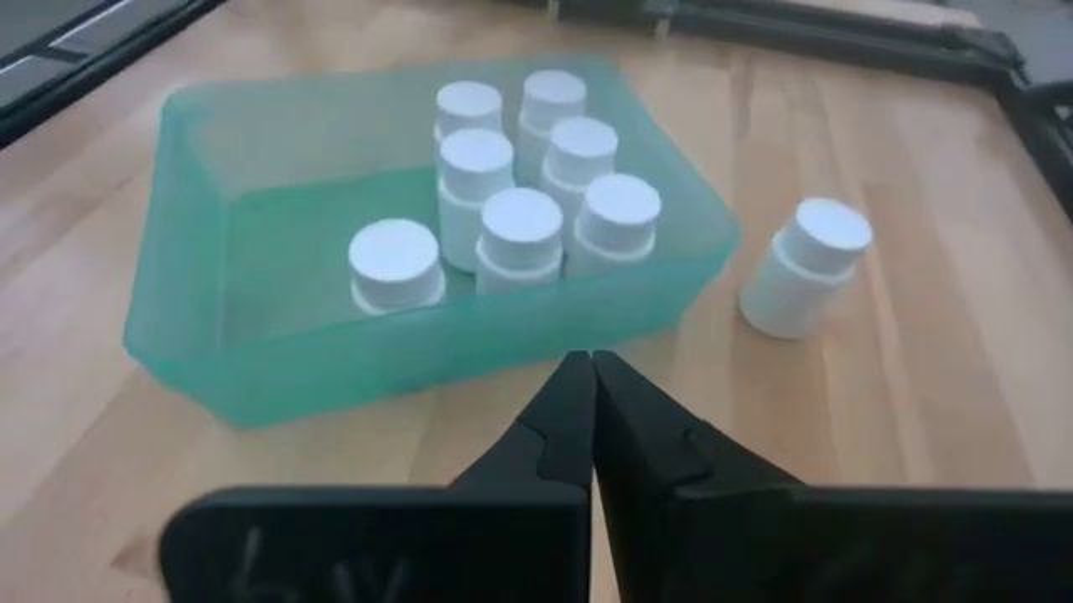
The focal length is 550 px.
Operator: Is the bottle at [822, 242] or is the teal basket the farther one from the camera?
Robot: teal basket
Operator: I'm about to grab the bottle at [822, 242]. How wide is it, in centimetres?
Robot: 3.8
Operator: What's your best estimate of how long the bottle at [822, 242] is, in centimetres?
Robot: 7.5
Operator: how wide would u say the round white cap at [582, 148] is
I need it in centimetres.
Robot: 3.3
